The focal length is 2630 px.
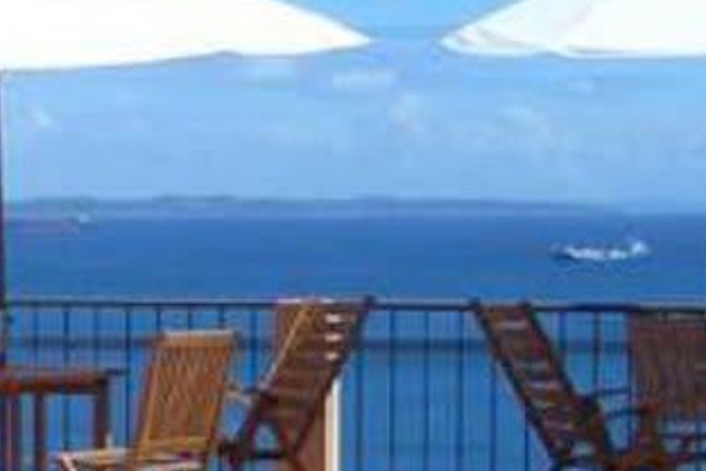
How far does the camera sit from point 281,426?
9078 mm

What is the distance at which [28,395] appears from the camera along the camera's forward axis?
8.89 m

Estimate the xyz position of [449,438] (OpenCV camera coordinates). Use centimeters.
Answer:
(141, 298, 3852)

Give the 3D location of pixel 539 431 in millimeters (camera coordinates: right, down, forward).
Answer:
(622, 652, 8727)

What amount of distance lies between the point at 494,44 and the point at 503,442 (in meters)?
32.9

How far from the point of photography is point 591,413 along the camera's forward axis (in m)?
8.52

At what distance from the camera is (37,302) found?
10878 mm

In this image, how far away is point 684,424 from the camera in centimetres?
924

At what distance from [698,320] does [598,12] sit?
1.46 metres

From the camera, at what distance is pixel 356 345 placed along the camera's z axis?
29.8 feet

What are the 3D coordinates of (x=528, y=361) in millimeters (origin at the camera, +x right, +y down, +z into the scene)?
(581, 416, 8687)

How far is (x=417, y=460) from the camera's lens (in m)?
34.9

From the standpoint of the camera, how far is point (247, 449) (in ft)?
29.4

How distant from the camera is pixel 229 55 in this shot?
8.40 meters
